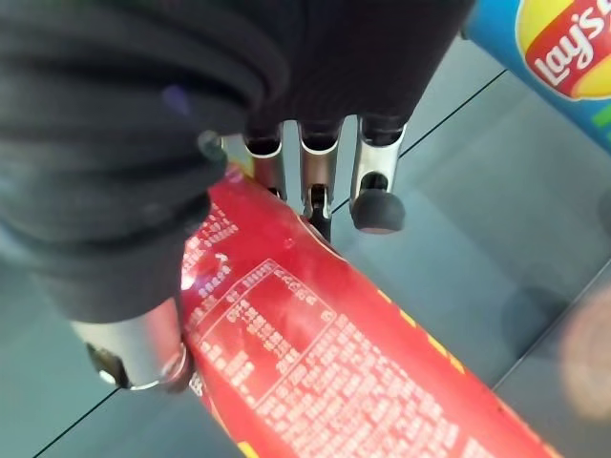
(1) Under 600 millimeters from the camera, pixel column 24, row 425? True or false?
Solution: True
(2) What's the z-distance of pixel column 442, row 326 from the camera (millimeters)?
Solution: Seen from the camera, pixel column 442, row 326 lies at a depth of 257 millimeters.
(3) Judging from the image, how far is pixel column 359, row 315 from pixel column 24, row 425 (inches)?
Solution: A straight line from pixel column 359, row 315 to pixel column 24, row 425 would be 12.4 inches long.
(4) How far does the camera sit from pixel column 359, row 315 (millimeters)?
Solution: The z-distance from the camera to pixel column 359, row 315 is 90 millimeters.
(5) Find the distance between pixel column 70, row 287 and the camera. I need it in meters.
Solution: The z-distance from the camera to pixel column 70, row 287 is 0.053 meters.
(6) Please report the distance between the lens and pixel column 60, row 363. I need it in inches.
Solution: The z-distance from the camera to pixel column 60, row 363 is 10.0 inches.
